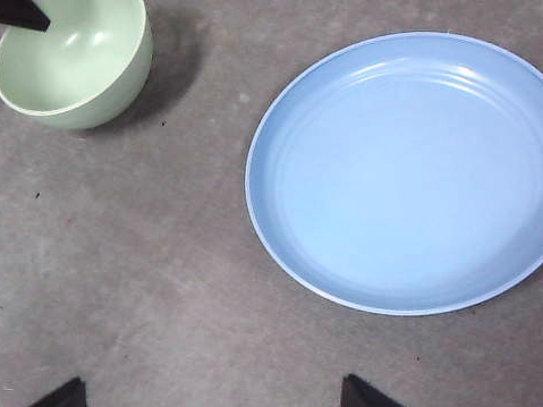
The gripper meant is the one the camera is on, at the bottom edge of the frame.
the green bowl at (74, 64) left-right relation to gripper: Left
end effector tip to the blue plate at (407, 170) distance: 27.5 cm
fingers to the green bowl forward along the approach axis: 37.8 cm
Gripper-view vertical move to the green bowl: Up
